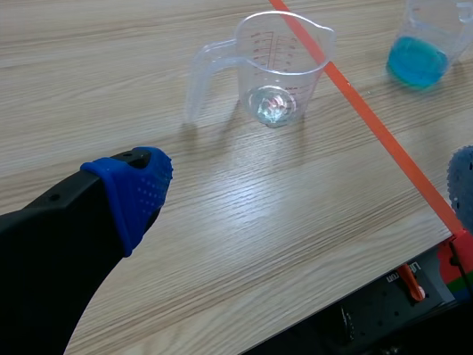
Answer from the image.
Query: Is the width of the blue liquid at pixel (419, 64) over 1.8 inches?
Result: yes
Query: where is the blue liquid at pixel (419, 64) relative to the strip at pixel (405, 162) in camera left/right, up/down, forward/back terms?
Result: right by 1.4 inches, then up by 4.7 inches, then forward by 2.2 inches
